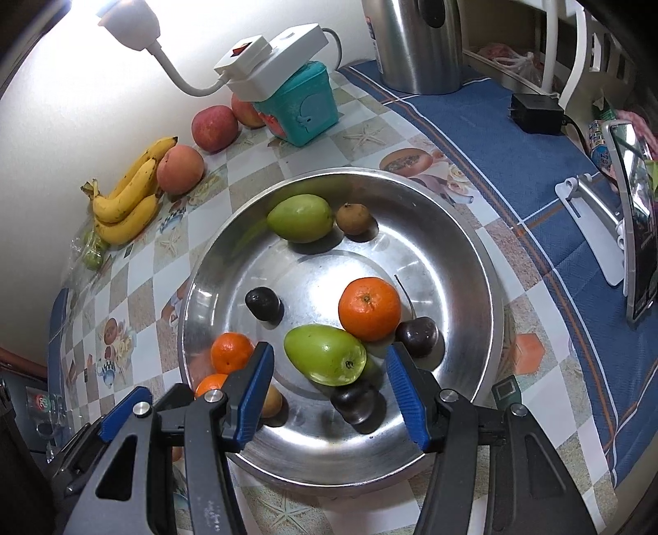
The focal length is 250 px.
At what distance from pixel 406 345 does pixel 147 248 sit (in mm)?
350

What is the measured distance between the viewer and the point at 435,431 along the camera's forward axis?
2.42 inches

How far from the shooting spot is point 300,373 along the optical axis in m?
0.177

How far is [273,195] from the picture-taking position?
0.206m

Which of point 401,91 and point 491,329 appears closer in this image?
point 491,329

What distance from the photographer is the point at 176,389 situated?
122 millimetres

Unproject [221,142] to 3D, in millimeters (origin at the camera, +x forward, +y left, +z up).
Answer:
(309, 157, 208)

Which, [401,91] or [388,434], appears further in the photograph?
[401,91]

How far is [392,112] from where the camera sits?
0.813 feet

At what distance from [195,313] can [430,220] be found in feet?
0.659

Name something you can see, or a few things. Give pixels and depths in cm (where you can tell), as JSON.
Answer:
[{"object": "steel bowl", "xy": [473, 264], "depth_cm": 13.9}, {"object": "black adapter", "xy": [535, 113]}]

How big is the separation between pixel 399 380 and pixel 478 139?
0.851 feet

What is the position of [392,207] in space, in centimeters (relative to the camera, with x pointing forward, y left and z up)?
(18.5, -5.0, 5.8)

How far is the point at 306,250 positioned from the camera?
0.695 ft

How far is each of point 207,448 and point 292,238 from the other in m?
0.167

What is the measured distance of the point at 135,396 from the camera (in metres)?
0.139

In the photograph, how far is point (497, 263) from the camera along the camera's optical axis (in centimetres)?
15.9

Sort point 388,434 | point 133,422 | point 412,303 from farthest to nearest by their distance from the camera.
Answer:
point 412,303
point 388,434
point 133,422
